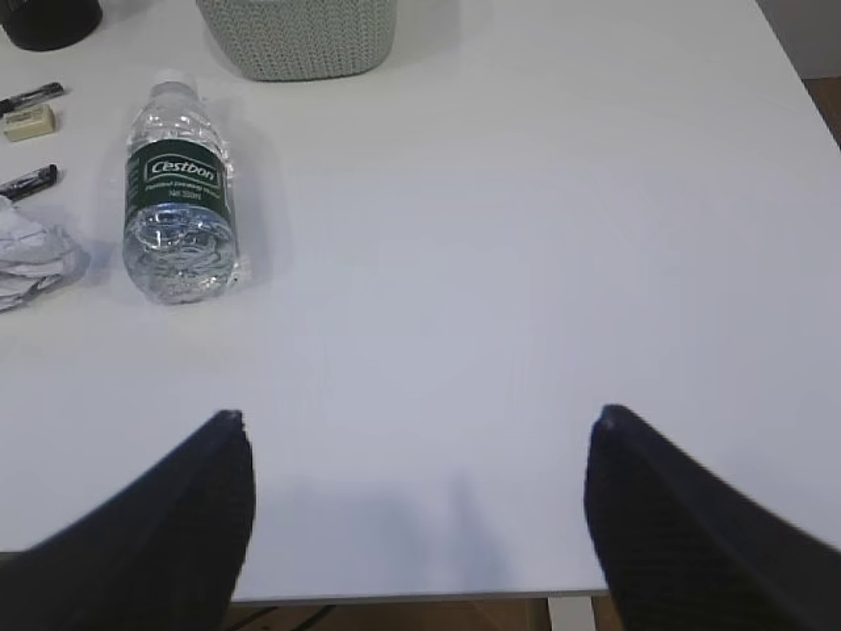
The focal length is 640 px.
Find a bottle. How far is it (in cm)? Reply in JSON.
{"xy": [181, 191], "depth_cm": 36.9}
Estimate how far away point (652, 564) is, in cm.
9.2
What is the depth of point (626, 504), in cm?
10.0
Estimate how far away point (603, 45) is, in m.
0.513
